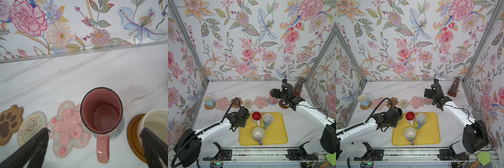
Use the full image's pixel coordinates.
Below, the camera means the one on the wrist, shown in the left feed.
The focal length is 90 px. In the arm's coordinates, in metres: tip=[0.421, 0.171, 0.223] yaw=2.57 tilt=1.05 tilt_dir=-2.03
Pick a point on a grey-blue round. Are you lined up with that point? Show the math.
Grey-blue round: pixel (116, 135)
Where the gripper would land if lowered straight down: (102, 137)
Gap right in the picture ≈ 0.028 m
Gap up in the picture ≈ 0.010 m
Picture right, in the arm's axes = (cos(yaw), sin(yaw)) = (cos(2.57), sin(2.57)) = (-0.841, 0.541)
Picture up, in the arm's axes = (-sin(yaw), cos(yaw)) = (-0.541, -0.841)
Move = gap right × picture right + gap up × picture up = 0.028 × (-0.841, 0.541) + 0.010 × (-0.541, -0.841) = (-0.029, 0.007) m
Goal = tip + move = (0.421, 0.171) + (-0.029, 0.007) = (0.392, 0.178) m
Length of the move = √((-0.029)² + 0.007²) = 0.030 m
Lined up (within 0.02 m)? 0.030 ≥ 0.02, so no
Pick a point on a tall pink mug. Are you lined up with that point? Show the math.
Tall pink mug: pixel (101, 110)
Where the gripper would land if lowered straight down: (102, 137)
Gap right in the picture ≈ -0.009 m
Gap up in the picture ≈ 0.074 m
Picture right, in the arm's axes = (cos(yaw), sin(yaw)) = (cos(2.57), sin(2.57)) = (-0.841, 0.541)
Picture up, in the arm's axes = (-sin(yaw), cos(yaw)) = (-0.541, -0.841)
Move = gap right × picture right + gap up × picture up = -0.009 × (-0.841, 0.541) + 0.074 × (-0.541, -0.841) = (-0.032, -0.067) m
Goal = tip + move = (0.421, 0.171) + (-0.032, -0.067) = (0.389, 0.104) m
Length of the move = √((-0.032)² + (-0.067)²) = 0.074 m
Lined up (within 0.02 m)? 0.074 ≥ 0.02, so no
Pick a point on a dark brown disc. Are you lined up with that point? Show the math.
Dark brown disc: pixel (133, 131)
Where the gripper would land if lowered straight down: (102, 137)
Gap right in the picture ≈ 0.072 m
Gap up in the picture ≈ 0.018 m
Picture right, in the arm's axes = (cos(yaw), sin(yaw)) = (cos(2.57), sin(2.57)) = (-0.841, 0.541)
Picture up, in the arm's axes = (-sin(yaw), cos(yaw)) = (-0.541, -0.841)
Move = gap right × picture right + gap up × picture up = 0.072 × (-0.841, 0.541) + 0.018 × (-0.541, -0.841) = (-0.070, 0.024) m
Goal = tip + move = (0.421, 0.171) + (-0.070, 0.024) = (0.351, 0.195) m
Length of the move = √((-0.070)² + 0.024²) = 0.074 m
Lined up (within 0.02 m)? 0.074 ≥ 0.02, so no
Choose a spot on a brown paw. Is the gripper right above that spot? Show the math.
Brown paw: pixel (6, 125)
Where the gripper would land if lowered straight down: (102, 137)
Gap right in the picture ≈ -0.362 m
Gap up in the picture ≈ 0.049 m
Picture right, in the arm's axes = (cos(yaw), sin(yaw)) = (cos(2.57), sin(2.57)) = (-0.841, 0.541)
Picture up, in the arm's axes = (-sin(yaw), cos(yaw)) = (-0.541, -0.841)
Move = gap right × picture right + gap up × picture up = -0.362 × (-0.841, 0.541) + 0.049 × (-0.541, -0.841) = (0.278, -0.237) m
Goal = tip + move = (0.421, 0.171) + (0.278, -0.237) = (0.699, -0.066) m
Length of the move = √(0.278² + (-0.237)²) = 0.365 m
Lined up (within 0.02 m)? 0.365 ≥ 0.02, so no
